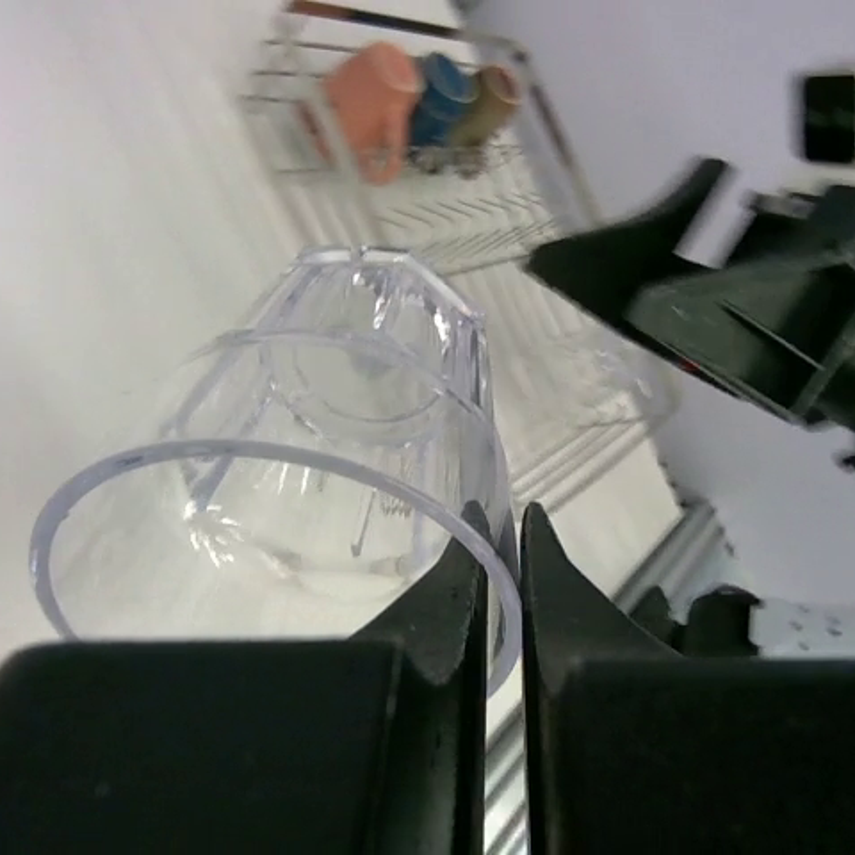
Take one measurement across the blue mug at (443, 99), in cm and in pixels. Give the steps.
Actual size ≈ 7.1 cm
Edges: (437, 145), (450, 59)
Size in the image = sqrt((450 - 437)^2 + (145 - 59)^2) = 87 px
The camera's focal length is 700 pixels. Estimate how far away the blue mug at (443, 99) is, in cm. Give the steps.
Depth = focal length * actual size / size in the image = 700 * 7.1 / 87 = 57.1 cm
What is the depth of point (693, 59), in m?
0.768
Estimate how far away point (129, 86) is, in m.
0.483
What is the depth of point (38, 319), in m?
0.398
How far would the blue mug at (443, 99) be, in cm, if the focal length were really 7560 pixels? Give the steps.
Depth = focal length * actual size / size in the image = 7560 * 7.1 / 87 = 617.0 cm
